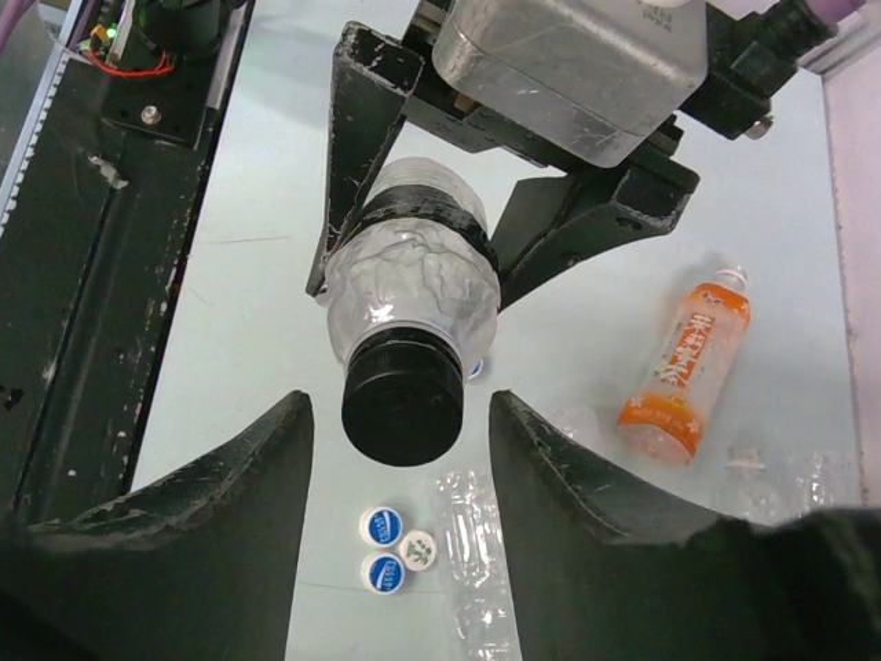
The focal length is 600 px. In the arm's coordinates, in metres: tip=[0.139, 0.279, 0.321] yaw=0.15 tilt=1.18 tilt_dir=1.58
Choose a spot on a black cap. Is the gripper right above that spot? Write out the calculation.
Black cap: at (402, 386)
Where the gripper would land: (398, 402)
Gap right in the picture ≈ -0.003 m
Gap up in the picture ≈ 0.002 m
Picture right, in the arm's axes = (cos(yaw), sin(yaw)) = (cos(0.15), sin(0.15)) = (0.989, 0.149)
Picture up, in the arm's axes = (-sin(yaw), cos(yaw)) = (-0.149, 0.989)
Move = gap right · picture right + gap up · picture up = -0.003 · (0.989, 0.149) + 0.002 · (-0.149, 0.989) = (-0.003, 0.002) m
Goal = tip + move = (0.139, 0.279) + (-0.003, 0.002) = (0.136, 0.281) m
Distance to move = √((-0.003)² + 0.002²) = 0.004 m
Lined up (within 0.02 m)? 0.004 < 0.02, so yes
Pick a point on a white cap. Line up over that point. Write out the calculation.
White cap: at (381, 570)
Where the gripper would land: (398, 402)
Gap right in the picture ≈ 0.085 m (measured in the arm's xy plane; from this camera angle, the point appears left of the landing spot)
Gap up in the picture ≈ -0.073 m
Picture right, in the arm's axes = (cos(yaw), sin(yaw)) = (cos(0.15), sin(0.15)) = (0.989, 0.149)
Picture up, in the arm's axes = (-sin(yaw), cos(yaw)) = (-0.149, 0.989)
Move = gap right · picture right + gap up · picture up = 0.085 · (0.989, 0.149) + (-0.073) · (-0.149, 0.989) = (0.095, -0.060) m
Goal = tip + move = (0.139, 0.279) + (0.095, -0.060) = (0.234, 0.219) m
Distance to move = √(0.095² + (-0.060)²) = 0.112 m
Lined up before moving (within 0.02 m)? 0.112 ≥ 0.02, so no
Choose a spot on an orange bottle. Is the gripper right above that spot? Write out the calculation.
Orange bottle: at (661, 426)
Where the gripper would land: (398, 402)
Gap right in the picture ≈ 0.311 m
Gap up in the picture ≈ 0.034 m (measured in the arm's xy plane; from this camera angle, the point appears below the landing spot)
Picture right, in the arm's axes = (cos(yaw), sin(yaw)) = (cos(0.15), sin(0.15)) = (0.989, 0.149)
Picture up, in the arm's axes = (-sin(yaw), cos(yaw)) = (-0.149, 0.989)
Move = gap right · picture right + gap up · picture up = 0.311 · (0.989, 0.149) + 0.034 · (-0.149, 0.989) = (0.303, 0.080) m
Goal = tip + move = (0.139, 0.279) + (0.303, 0.080) = (0.442, 0.359) m
Distance to move = √(0.303² + 0.080²) = 0.313 m
Lined up (within 0.02 m)? 0.313 ≥ 0.02, so no
